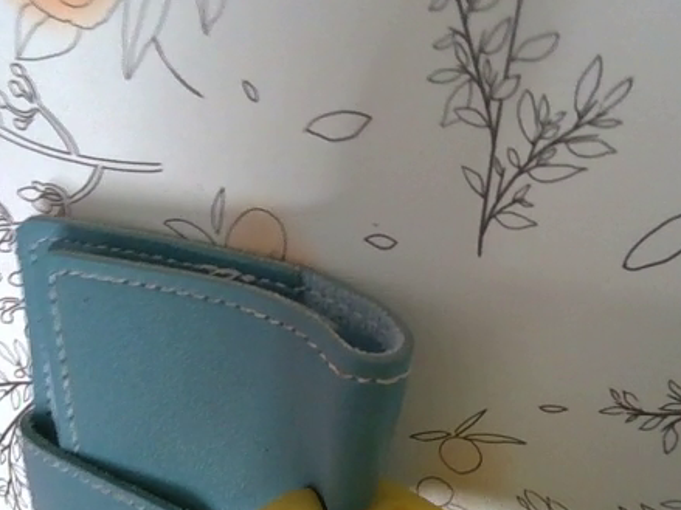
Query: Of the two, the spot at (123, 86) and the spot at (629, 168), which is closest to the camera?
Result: the spot at (629, 168)
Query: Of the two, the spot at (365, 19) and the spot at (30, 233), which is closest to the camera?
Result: the spot at (365, 19)
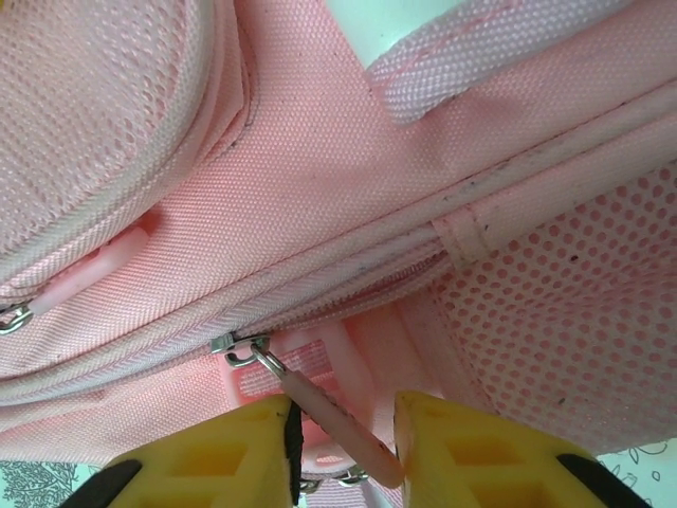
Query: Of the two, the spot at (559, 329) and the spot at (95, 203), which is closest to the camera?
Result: the spot at (95, 203)
